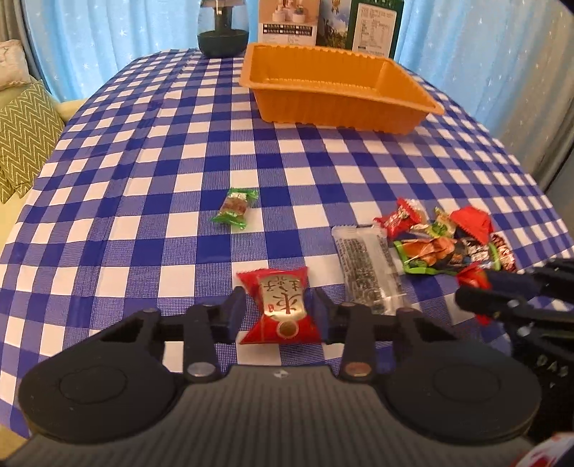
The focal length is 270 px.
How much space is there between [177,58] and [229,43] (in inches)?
5.88

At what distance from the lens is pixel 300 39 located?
1.660ft

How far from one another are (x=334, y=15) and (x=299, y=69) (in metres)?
0.210

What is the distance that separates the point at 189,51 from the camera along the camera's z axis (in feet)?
1.986

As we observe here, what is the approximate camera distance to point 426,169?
306mm

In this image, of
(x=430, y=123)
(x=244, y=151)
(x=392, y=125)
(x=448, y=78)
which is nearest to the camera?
(x=244, y=151)

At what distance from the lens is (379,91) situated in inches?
17.30

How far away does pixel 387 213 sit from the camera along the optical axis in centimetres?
25.0

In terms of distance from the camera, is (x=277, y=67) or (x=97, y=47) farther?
(x=97, y=47)

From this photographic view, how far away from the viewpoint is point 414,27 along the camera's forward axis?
650 mm

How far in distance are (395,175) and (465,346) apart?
0.863 ft

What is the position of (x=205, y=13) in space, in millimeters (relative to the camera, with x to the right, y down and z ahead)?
(-178, -506, 467)

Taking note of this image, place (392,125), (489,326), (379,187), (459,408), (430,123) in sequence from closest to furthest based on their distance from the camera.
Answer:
(459,408)
(489,326)
(379,187)
(392,125)
(430,123)

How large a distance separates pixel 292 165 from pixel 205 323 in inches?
9.02

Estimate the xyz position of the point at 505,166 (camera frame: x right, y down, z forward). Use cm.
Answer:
(40.6, -10.9, 34.4)

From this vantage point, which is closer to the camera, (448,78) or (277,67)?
(277,67)

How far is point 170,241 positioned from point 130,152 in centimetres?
16.0

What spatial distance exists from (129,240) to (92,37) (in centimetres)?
117.2

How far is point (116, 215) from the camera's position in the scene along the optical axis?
8.90 inches

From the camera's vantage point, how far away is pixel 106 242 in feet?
0.676

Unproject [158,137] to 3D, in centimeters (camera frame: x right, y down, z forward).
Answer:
(-15.8, -11.7, 31.0)

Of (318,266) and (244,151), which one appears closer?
(318,266)

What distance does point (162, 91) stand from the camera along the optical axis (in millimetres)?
396
